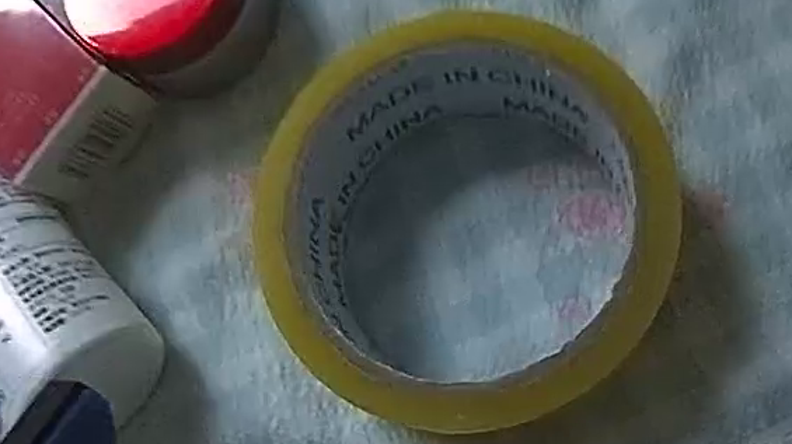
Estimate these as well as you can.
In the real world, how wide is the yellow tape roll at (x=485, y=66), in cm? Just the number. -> 9.3
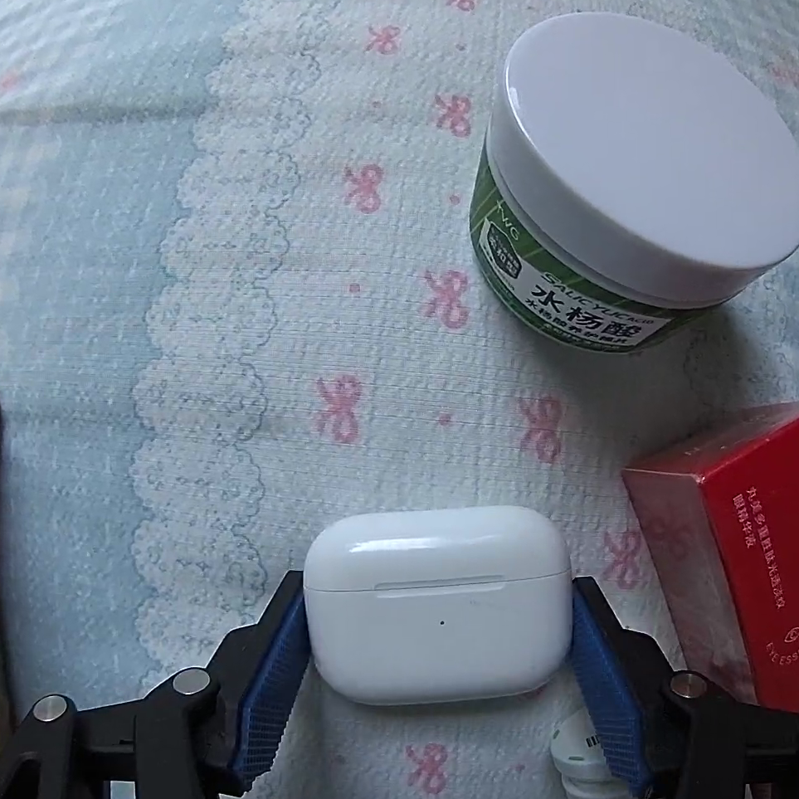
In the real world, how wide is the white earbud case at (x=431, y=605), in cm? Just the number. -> 5.6
